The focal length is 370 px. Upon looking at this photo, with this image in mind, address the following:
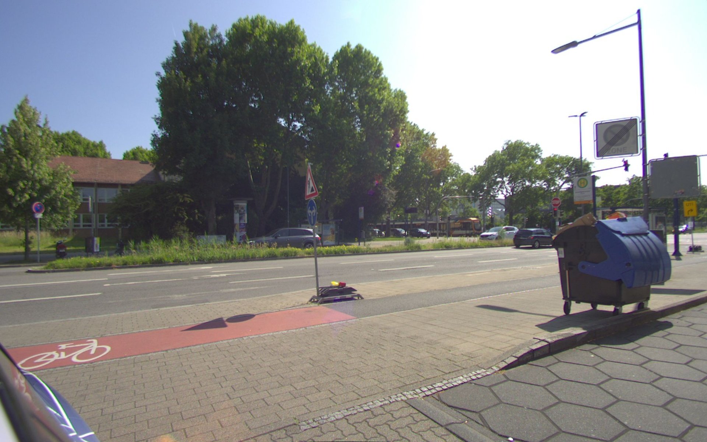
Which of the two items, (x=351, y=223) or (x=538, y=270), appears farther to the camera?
(x=351, y=223)

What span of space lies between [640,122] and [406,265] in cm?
914

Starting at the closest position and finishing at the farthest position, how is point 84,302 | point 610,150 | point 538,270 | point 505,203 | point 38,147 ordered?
point 84,302, point 610,150, point 538,270, point 38,147, point 505,203

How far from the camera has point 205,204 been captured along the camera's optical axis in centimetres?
3336

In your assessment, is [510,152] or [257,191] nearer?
[257,191]

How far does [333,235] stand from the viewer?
3304 cm

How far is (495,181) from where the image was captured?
242 ft

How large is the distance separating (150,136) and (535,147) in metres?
71.0

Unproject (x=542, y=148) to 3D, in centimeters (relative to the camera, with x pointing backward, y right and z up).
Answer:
(-7494, 3958, 1411)

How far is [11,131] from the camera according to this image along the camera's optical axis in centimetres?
1962

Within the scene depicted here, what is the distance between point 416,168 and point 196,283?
46.7 m

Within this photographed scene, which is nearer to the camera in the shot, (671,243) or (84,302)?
(671,243)

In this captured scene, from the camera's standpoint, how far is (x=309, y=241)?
23.1 metres

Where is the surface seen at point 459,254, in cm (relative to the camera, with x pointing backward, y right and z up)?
(-2123, 645, -193)

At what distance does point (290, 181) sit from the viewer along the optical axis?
44.8m

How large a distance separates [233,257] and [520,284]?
531 inches

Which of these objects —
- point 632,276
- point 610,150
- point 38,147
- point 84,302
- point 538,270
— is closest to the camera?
point 632,276

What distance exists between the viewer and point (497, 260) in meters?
17.6

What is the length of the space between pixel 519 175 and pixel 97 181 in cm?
6966

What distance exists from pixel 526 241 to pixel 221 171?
24110 millimetres

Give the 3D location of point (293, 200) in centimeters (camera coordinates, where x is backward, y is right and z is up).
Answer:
(-4476, -668, 232)

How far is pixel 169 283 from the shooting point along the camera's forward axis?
1131 centimetres

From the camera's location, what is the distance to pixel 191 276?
12.7 metres
